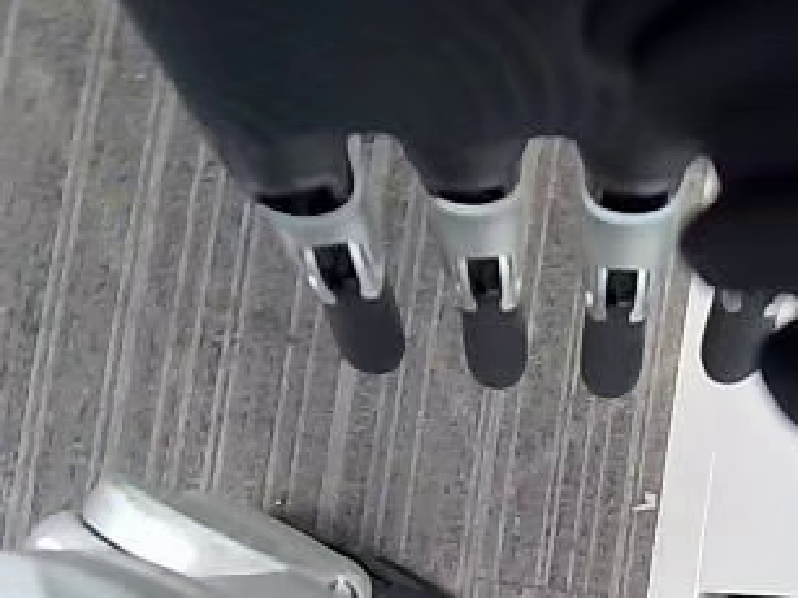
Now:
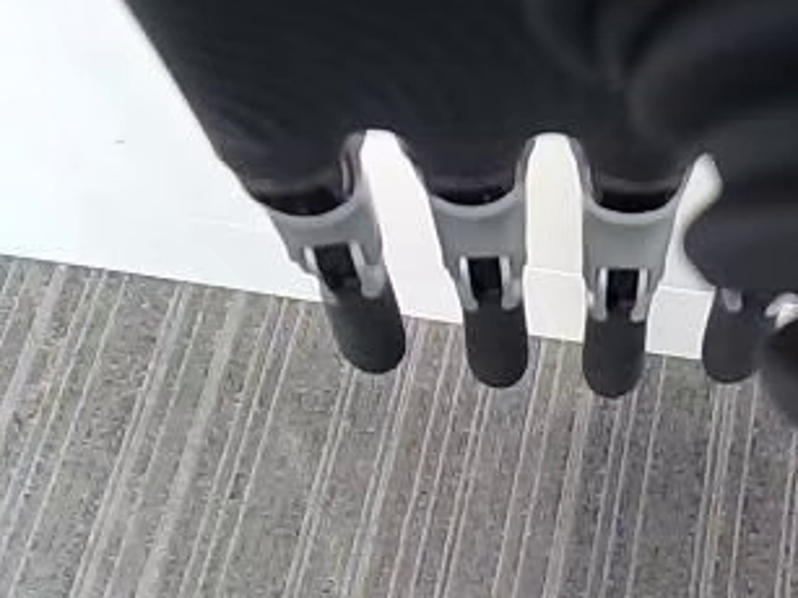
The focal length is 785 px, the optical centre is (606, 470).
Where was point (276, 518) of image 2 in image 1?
[30, 175]
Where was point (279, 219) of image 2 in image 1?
on the gripper
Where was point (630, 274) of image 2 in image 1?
on the gripper
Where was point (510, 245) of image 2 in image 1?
on the gripper
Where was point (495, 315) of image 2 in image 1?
on the gripper
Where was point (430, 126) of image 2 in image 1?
on the gripper
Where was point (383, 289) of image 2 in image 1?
on the gripper
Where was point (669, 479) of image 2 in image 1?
hidden
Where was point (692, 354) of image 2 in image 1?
hidden
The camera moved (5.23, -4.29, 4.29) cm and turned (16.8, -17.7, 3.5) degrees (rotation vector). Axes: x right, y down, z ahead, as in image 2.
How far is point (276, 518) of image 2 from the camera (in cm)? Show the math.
In image 1: (30, 175)
Lens distortion: small
With the camera's turn undone = (30, 175) rotated by (-16.8, 17.7, -3.5) degrees = (355, 465)
Parallax in x = 355 − 276 = 79 px
Pixels from centre = 355 − 606 = -251 px
Depth = (focal length × move right − pixels from centre × move ahead) ÷ parallax = (785 × 5.23 − (-251) × 4.29) ÷ 79 = (4105.55 − (-1076.79)) ÷ 79 = 5182.34 ÷ 79 = 65.6 cm
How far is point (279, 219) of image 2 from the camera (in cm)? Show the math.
In image 1: it moves with the camera, so can't triangulate
Estimated depth ≈ 12.1 cm
